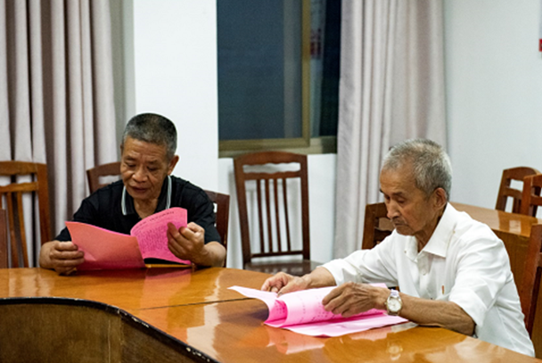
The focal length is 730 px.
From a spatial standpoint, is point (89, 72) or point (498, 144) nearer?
point (89, 72)

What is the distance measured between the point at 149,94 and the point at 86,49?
0.37 m

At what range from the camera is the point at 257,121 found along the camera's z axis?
4.35m

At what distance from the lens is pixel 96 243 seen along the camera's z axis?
2132mm

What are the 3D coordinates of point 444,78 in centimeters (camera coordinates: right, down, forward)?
(111, -66, 466)

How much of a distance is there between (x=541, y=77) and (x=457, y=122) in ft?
2.30

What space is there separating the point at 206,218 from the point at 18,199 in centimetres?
129

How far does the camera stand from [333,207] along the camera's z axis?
4.45 metres

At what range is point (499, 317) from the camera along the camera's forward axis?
1.86 m

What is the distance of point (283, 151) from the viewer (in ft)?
14.0

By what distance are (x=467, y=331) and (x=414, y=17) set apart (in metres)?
3.16

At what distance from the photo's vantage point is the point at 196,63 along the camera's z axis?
3.73m

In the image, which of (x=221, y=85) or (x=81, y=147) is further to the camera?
(x=221, y=85)

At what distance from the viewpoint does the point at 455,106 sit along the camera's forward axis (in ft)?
15.2

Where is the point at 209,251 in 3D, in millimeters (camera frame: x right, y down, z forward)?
(-192, 218, 2279)

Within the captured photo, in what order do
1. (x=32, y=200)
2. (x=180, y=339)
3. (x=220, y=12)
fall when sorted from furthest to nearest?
1. (x=220, y=12)
2. (x=32, y=200)
3. (x=180, y=339)

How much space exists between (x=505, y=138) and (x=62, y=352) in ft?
10.3

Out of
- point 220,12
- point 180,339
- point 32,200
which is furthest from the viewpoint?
point 220,12

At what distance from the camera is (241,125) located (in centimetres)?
429

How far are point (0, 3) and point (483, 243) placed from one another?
249 cm

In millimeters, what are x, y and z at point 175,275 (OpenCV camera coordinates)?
(-291, 284, 2204)

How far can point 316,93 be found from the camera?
4.53 metres

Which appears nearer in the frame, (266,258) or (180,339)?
(180,339)
